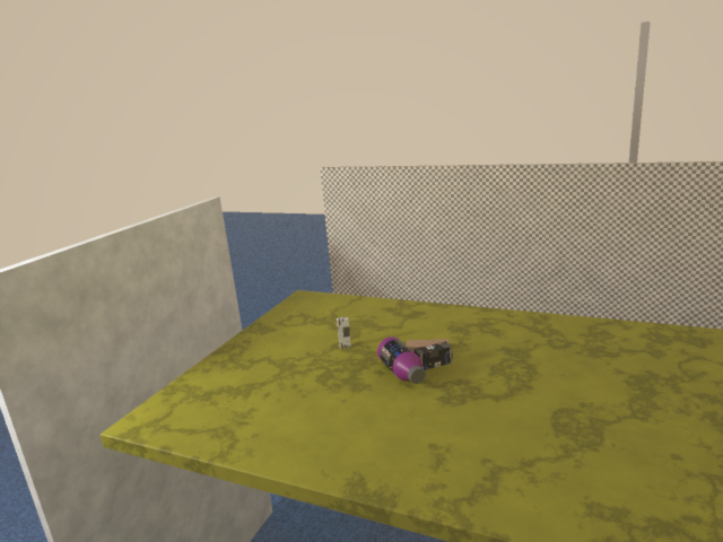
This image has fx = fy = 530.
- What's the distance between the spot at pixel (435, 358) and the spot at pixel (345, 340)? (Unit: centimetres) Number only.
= 21.2
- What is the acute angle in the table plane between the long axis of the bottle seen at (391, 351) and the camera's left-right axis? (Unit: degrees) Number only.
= 67
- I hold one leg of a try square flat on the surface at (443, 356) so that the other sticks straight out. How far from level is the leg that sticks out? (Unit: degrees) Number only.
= 0
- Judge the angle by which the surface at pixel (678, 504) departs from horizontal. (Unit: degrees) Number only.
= 0
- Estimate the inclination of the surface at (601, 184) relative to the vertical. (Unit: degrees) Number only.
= 0
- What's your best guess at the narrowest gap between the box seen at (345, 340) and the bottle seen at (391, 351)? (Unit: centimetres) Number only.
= 10.4
